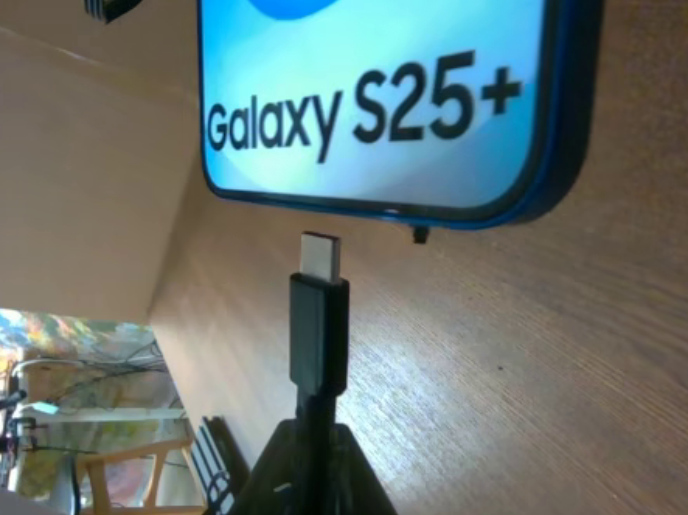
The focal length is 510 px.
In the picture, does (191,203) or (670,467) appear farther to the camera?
(191,203)

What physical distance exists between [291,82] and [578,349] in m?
0.254

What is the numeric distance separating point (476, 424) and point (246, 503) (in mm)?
285

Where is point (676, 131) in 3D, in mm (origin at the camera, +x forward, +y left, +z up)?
(258, -166, 63)

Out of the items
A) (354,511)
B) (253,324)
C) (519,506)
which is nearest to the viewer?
(354,511)

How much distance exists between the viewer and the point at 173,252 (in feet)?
2.715

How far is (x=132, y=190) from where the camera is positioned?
2.583ft

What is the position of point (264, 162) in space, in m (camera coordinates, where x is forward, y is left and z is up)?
(0.085, 0.013, 0.016)

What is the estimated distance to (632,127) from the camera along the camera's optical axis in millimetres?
276

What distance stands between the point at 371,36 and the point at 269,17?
25mm

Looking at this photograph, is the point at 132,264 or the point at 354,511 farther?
the point at 132,264

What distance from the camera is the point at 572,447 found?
10.71 inches

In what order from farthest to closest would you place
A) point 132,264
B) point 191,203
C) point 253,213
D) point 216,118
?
1. point 132,264
2. point 191,203
3. point 253,213
4. point 216,118

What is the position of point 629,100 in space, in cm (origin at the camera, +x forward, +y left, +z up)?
(27.9, -15.4, 8.5)

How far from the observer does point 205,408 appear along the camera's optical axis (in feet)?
2.084

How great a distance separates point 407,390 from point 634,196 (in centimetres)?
19.5

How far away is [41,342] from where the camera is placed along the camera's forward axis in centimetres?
231.7

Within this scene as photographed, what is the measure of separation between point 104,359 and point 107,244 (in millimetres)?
1940

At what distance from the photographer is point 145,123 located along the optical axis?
2.469ft

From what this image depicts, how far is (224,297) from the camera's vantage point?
2.103 ft

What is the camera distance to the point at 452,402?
338 mm

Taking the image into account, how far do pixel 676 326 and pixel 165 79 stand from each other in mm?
718

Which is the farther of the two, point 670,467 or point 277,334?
point 277,334
